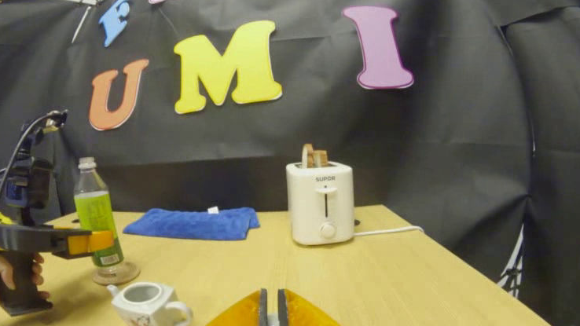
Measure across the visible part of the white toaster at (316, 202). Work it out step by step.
Physical size ≈ 12.4 cm
Edges: (288, 204), (353, 201)
Apparent size = √((353 − 288)² + (204 − 201)²) = 65 px
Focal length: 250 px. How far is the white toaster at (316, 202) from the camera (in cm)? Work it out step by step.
Distance = focal length × physical size ÷ apparent size = 250 × 12.4 ÷ 65 = 47.7 cm
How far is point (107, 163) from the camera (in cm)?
81.2
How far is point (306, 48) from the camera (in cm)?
62.2
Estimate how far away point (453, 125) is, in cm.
54.2
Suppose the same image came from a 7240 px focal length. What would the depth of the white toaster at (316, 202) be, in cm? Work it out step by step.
Distance = focal length × physical size ÷ apparent size = 7240 × 12.4 ÷ 65 = 1381.2 cm
